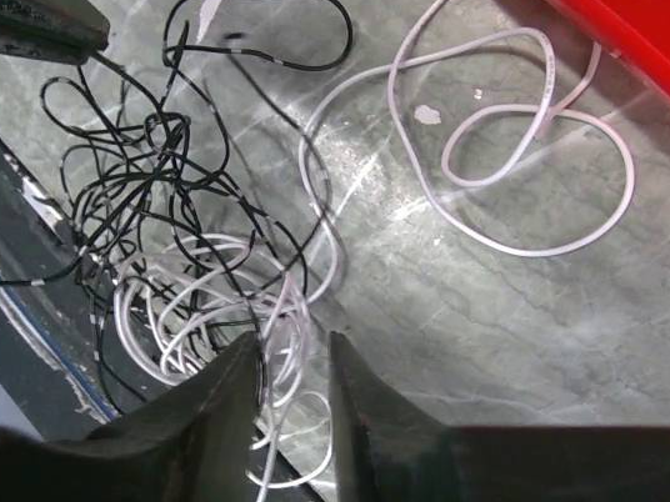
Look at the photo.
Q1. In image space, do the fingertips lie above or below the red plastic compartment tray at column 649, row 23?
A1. below

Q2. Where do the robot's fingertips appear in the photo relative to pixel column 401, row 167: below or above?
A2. below

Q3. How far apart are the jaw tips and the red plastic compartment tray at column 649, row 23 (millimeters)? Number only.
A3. 112

